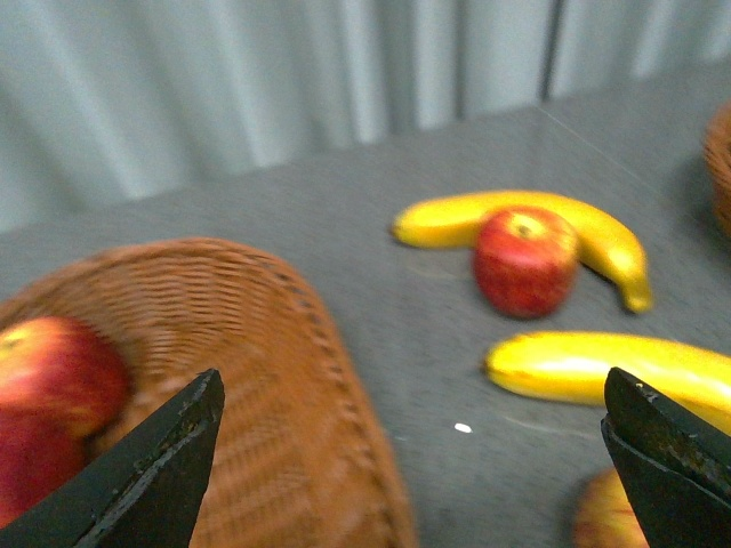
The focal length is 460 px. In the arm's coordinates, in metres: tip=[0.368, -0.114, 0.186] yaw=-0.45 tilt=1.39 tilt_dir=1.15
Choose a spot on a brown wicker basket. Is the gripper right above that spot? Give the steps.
Brown wicker basket: at (305, 474)
Where the gripper would land: (415, 543)
Error right in the picture ≈ -0.055 m
Error up in the picture ≈ 0.052 m
Picture right, in the arm's axes = (cos(yaw), sin(yaw)) = (cos(-0.45), sin(-0.45)) = (0.900, -0.435)
Picture up, in the arm's axes = (-sin(yaw), cos(yaw)) = (0.435, 0.900)
Move = error right × picture right + error up × picture up = -0.055 × (0.900, -0.435) + 0.052 × (0.435, 0.900) = (-0.027, 0.071) m
Target = tip + move = (0.368, -0.114) + (-0.027, 0.071) = (0.341, -0.043) m
Length of the move = √((-0.027)² + 0.071²) = 0.076 m
Lined up (within 0.02 m)? 0.076 ≥ 0.02, so no
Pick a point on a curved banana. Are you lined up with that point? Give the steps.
Curved banana: at (556, 365)
Where the gripper would land: (415, 543)
Error right in the picture ≈ 0.087 m
Error up in the picture ≈ 0.101 m
Picture right, in the arm's axes = (cos(yaw), sin(yaw)) = (cos(-0.45), sin(-0.45)) = (0.900, -0.435)
Picture up, in the arm's axes = (-sin(yaw), cos(yaw)) = (0.435, 0.900)
Move = error right × picture right + error up × picture up = 0.087 × (0.900, -0.435) + 0.101 × (0.435, 0.900) = (0.122, 0.053) m
Target = tip + move = (0.368, -0.114) + (0.122, 0.053) = (0.490, -0.061) m
Length of the move = √(0.122² + 0.053²) = 0.133 m
Lined up (within 0.02 m)? 0.133 ≥ 0.02, so no
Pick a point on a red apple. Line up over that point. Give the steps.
Red apple: at (62, 373)
Where the gripper would land: (415, 543)
Error right in the picture ≈ -0.180 m
Error up in the picture ≈ 0.086 m
Picture right, in the arm's axes = (cos(yaw), sin(yaw)) = (cos(-0.45), sin(-0.45)) = (0.900, -0.435)
Picture up, in the arm's axes = (-sin(yaw), cos(yaw)) = (0.435, 0.900)
Move = error right × picture right + error up × picture up = -0.180 × (0.900, -0.435) + 0.086 × (0.435, 0.900) = (-0.125, 0.156) m
Target = tip + move = (0.368, -0.114) + (-0.125, 0.156) = (0.243, 0.042) m
Length of the move = √((-0.125)² + 0.156²) = 0.200 m
Lined up before moving (within 0.02 m)? 0.200 ≥ 0.02, so no
